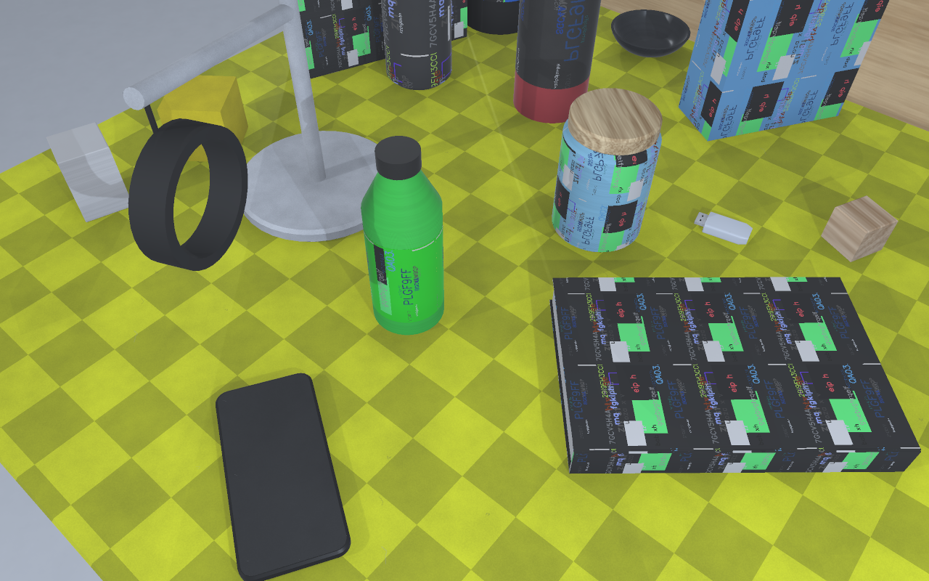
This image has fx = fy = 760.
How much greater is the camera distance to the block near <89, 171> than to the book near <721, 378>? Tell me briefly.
Depth difference is 11.0 cm.

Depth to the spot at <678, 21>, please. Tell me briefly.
87.2 cm or so.

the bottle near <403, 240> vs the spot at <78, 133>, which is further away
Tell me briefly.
Looks like the spot at <78, 133>.

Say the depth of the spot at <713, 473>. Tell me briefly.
Roughly 50.9 cm from the viewpoint.

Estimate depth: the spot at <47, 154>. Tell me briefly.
Somewhere near 73.4 cm.

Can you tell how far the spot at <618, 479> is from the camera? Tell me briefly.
Around 50.6 cm.

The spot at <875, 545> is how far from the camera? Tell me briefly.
Somewhere near 47.7 cm.

